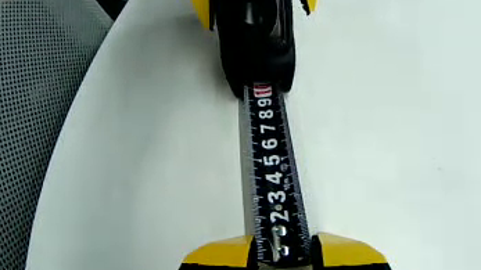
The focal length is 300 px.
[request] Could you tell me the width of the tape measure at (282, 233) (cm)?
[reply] 2.1 centimeters
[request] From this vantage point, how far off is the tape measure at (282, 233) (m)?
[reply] 0.119 meters
